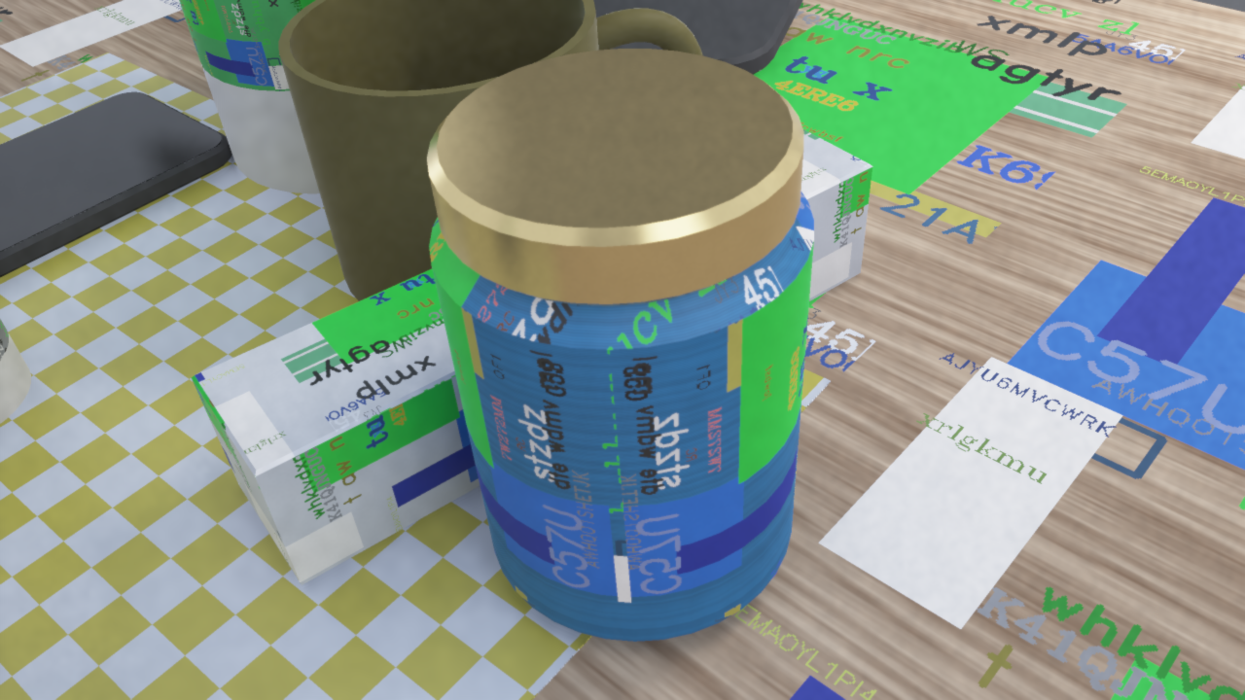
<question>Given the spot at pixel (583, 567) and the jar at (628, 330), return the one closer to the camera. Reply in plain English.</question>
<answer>Of the spot at pixel (583, 567) and the jar at (628, 330), nearest the camera position is the jar at (628, 330).</answer>
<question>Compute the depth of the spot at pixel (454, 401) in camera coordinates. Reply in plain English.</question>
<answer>The camera is separated from the spot at pixel (454, 401) by 9.5 inches.</answer>
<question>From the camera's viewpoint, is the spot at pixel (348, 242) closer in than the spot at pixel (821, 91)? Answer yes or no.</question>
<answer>yes</answer>
